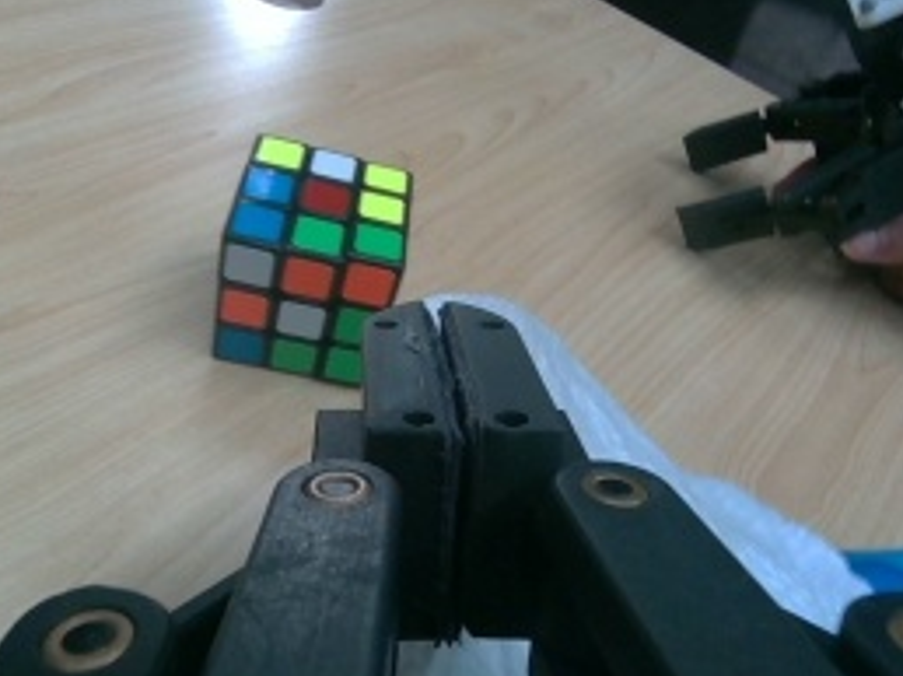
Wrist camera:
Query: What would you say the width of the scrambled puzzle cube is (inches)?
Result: That'd be about 2.1 inches.
